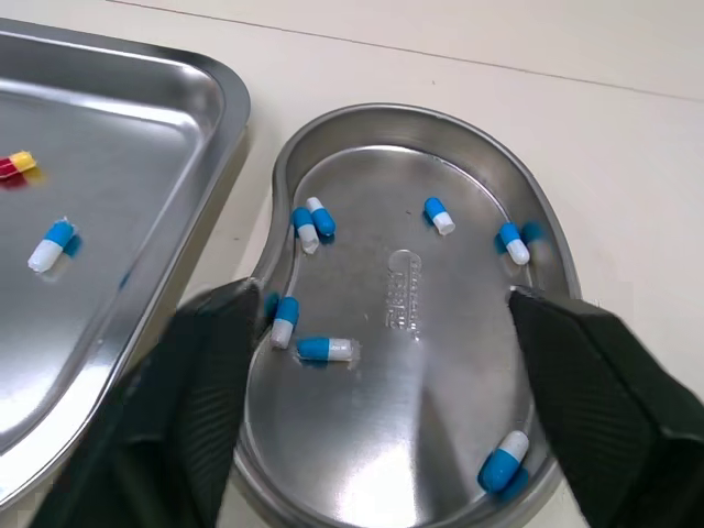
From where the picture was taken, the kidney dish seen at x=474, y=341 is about 0.165 meters away.
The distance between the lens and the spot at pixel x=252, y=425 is 0.133 meters.
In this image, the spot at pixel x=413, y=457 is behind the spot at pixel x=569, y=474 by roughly 0.061 meters.
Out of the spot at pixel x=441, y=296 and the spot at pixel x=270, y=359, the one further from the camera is the spot at pixel x=441, y=296.
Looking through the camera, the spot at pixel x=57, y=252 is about 0.166 meters away.
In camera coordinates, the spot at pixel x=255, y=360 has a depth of 0.145 meters.
